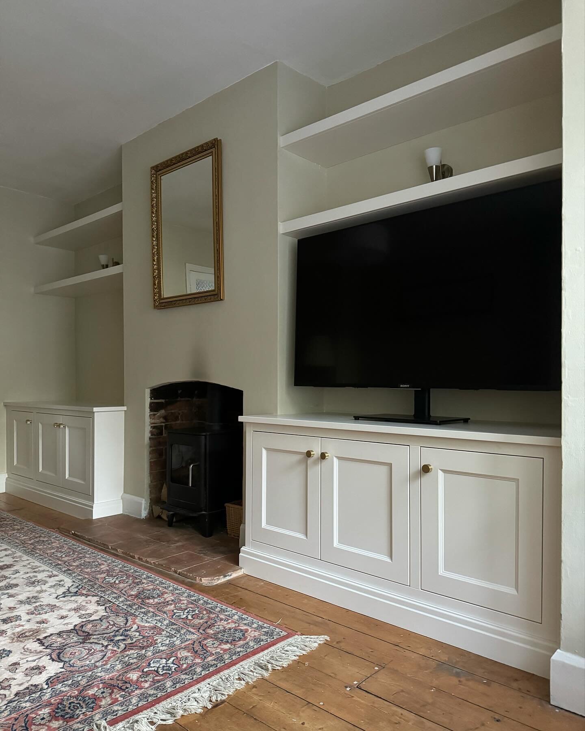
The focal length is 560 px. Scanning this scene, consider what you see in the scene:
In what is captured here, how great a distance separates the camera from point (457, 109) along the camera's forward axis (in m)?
2.65

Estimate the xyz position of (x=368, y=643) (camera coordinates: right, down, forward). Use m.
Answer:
(0.29, 1.05, 2.10)

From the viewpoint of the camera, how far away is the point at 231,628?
2.20m

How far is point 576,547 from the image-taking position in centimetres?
172

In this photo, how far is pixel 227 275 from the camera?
337 centimetres

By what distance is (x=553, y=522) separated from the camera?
1.83 meters

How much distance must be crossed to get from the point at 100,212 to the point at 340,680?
12.8 ft

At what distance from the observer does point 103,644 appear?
2.09 m

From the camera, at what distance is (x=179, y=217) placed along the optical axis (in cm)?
370

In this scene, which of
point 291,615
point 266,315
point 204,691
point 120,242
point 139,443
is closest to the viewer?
point 204,691

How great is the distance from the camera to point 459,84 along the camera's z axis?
242 centimetres

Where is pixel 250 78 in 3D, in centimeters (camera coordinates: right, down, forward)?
(-24, -167, 325)

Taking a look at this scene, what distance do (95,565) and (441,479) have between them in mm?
1956

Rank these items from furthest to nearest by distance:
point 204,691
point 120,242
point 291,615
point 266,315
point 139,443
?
1. point 120,242
2. point 139,443
3. point 266,315
4. point 291,615
5. point 204,691

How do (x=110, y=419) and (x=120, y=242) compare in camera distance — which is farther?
(x=120, y=242)

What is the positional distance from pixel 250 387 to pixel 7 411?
2.95 m

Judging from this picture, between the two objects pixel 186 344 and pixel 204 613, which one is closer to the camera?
pixel 204 613

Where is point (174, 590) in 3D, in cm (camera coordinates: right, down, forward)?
(-55, 106, 262)

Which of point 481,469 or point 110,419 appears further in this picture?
point 110,419

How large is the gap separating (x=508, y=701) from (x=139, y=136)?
157 inches

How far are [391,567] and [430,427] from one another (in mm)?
603

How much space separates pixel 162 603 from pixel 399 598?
1031 mm

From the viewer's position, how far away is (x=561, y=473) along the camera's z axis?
1808 millimetres
